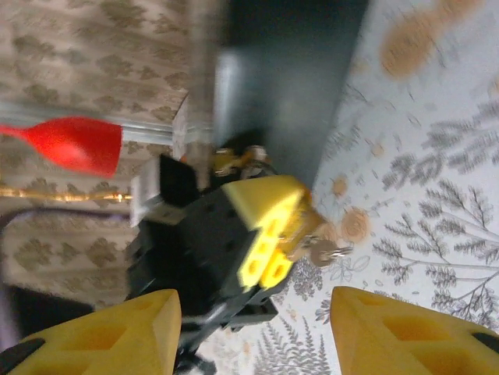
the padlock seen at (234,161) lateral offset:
Left 1.2 centimetres
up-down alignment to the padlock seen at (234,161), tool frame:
Up 0.1 centimetres
